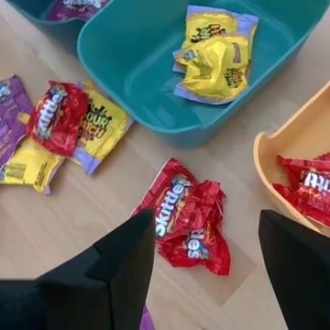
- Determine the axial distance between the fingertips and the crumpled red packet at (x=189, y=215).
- ~127 millimetres
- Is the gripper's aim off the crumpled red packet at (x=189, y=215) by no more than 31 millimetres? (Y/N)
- N
